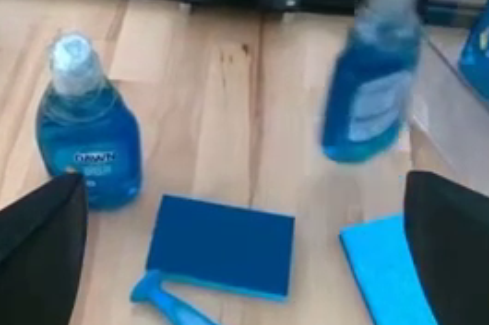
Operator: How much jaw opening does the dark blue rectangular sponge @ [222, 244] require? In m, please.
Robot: 0.061
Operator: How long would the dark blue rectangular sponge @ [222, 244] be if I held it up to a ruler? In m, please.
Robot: 0.103
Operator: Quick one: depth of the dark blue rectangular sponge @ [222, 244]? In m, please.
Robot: 0.446
